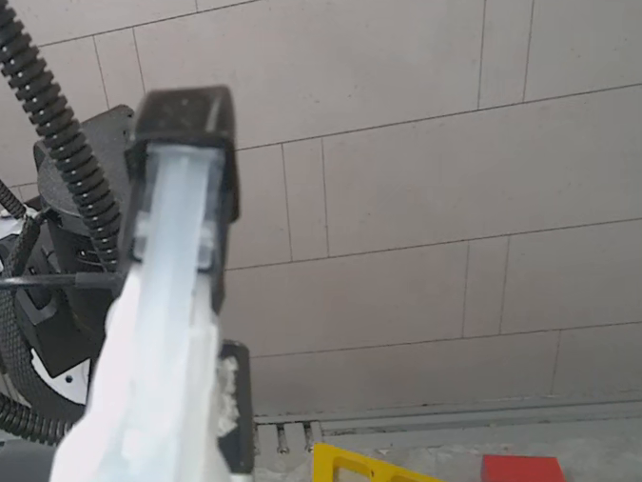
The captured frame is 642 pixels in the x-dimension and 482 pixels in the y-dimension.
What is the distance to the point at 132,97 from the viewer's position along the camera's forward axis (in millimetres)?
586

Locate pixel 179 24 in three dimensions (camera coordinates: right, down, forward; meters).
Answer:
(-0.127, -0.180, 0.557)

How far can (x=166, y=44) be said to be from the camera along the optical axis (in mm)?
563

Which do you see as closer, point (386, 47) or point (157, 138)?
point (157, 138)

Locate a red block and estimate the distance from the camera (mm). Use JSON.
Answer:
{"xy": [522, 478], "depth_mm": 684}

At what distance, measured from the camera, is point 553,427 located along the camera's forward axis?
2.534ft

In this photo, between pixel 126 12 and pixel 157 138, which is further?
pixel 126 12

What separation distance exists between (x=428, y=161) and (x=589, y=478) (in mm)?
309

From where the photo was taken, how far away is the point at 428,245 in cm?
72.1

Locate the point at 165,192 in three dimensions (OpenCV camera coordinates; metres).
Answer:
(-0.024, -0.007, 0.095)

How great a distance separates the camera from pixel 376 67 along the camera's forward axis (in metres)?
0.609

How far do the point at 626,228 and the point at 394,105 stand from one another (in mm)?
256

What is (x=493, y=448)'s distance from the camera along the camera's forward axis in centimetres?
74.2

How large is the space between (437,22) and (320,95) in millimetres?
109

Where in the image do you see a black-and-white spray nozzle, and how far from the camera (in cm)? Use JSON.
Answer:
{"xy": [148, 396], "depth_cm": 7.6}

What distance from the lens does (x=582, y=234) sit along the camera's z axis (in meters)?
0.735

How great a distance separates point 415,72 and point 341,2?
91 millimetres

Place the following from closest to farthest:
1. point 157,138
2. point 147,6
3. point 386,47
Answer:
point 157,138 < point 147,6 < point 386,47

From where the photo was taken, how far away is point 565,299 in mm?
777
